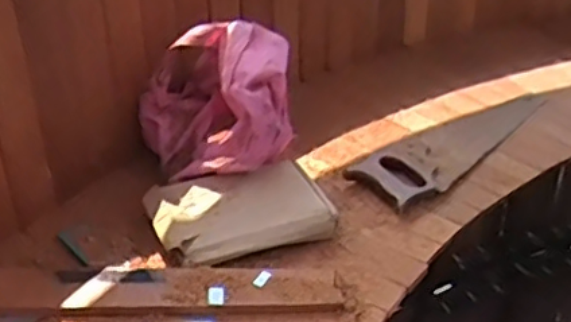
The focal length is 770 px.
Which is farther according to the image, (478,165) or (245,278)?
(478,165)

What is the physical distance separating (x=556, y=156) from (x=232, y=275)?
2.059 feet

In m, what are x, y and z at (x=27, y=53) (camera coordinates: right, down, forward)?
(-0.298, -0.125, 0.884)

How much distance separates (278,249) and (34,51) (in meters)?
0.37

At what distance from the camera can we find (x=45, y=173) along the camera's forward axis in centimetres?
93.4

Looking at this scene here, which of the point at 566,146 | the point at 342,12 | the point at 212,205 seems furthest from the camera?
the point at 342,12

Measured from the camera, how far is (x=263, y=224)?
3.026ft

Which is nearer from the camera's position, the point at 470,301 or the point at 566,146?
the point at 566,146

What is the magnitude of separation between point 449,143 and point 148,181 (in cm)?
45.1

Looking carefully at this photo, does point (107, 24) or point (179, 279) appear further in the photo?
point (107, 24)

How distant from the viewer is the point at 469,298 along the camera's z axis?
1.82 metres

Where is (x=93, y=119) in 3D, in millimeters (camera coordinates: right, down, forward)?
(-249, -54, 990)

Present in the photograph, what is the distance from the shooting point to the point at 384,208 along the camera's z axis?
1029 millimetres

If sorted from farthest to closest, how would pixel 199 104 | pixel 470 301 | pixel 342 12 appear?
pixel 470 301, pixel 342 12, pixel 199 104

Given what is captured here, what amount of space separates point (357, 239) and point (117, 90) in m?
0.37

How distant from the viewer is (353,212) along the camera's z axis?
101.0 centimetres

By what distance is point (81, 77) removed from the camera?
37.77 inches

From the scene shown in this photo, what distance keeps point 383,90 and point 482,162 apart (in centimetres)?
34.5

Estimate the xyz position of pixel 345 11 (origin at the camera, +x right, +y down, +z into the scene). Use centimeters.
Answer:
(10.6, -26.7, 141.2)

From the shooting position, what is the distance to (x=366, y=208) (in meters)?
1.02

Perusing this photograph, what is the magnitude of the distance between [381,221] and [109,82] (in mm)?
398

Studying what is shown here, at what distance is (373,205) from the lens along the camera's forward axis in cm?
103.3

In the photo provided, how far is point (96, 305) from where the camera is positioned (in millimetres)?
797
